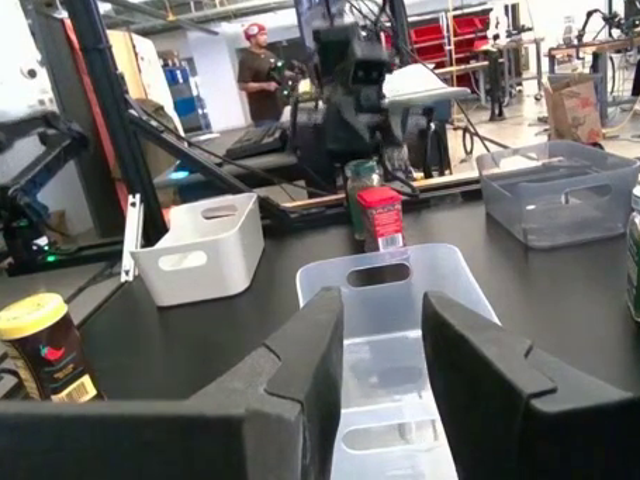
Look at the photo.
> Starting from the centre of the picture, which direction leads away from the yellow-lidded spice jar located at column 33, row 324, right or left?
right
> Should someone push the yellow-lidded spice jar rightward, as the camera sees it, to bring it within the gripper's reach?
yes
